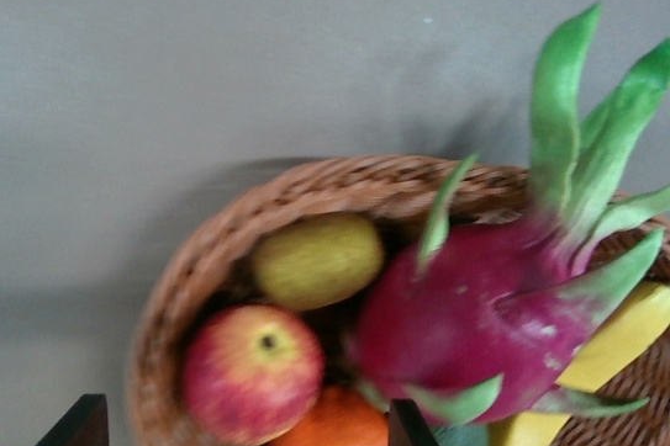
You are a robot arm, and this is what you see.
Query: Picture this frame reflected across its horizontal center line. On which side of the dragon fruit located at <481, 311>, right or left, does the yellow fruit located at <320, 259> land?
Result: left
Query: Name the side of the dragon fruit located at <481, 311> where the apple isn't, right or left.
Result: right
